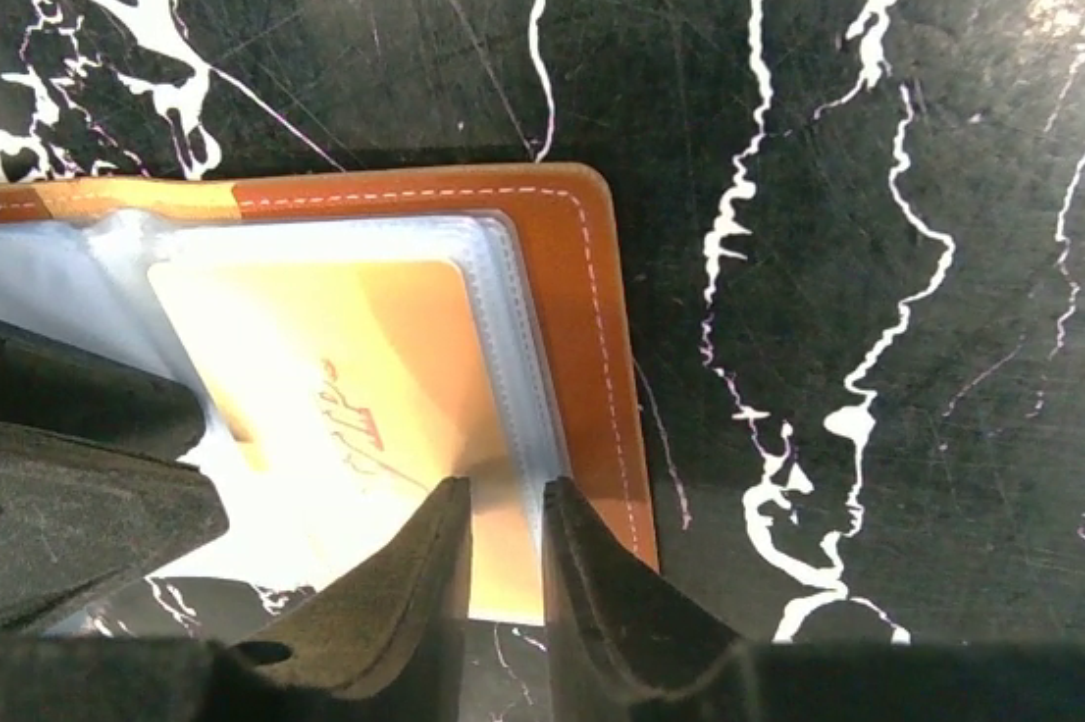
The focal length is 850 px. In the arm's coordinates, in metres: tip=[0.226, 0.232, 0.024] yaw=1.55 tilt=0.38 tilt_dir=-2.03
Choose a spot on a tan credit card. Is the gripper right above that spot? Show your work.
Tan credit card: pixel (348, 367)
Spot straight below the gripper: (509, 481)
Offset right in the image ≈ -0.028 m
Offset up in the image ≈ 0.019 m
Image right, in the arm's axes = (cos(yaw), sin(yaw)) = (cos(1.55), sin(1.55)) = (0.021, 1.000)
Image up, in the arm's axes = (-sin(yaw), cos(yaw)) = (-1.000, 0.021)
Move = offset right · image right + offset up · image up = -0.028 · (0.021, 1.000) + 0.019 · (-1.000, 0.021) = (-0.020, -0.028) m
Goal = tip + move = (0.226, 0.232) + (-0.020, -0.028) = (0.206, 0.204) m
Length of the move = √((-0.020)² + (-0.028)²) = 0.034 m
Lined up (within 0.02 m)? 0.034 ≥ 0.02, so no
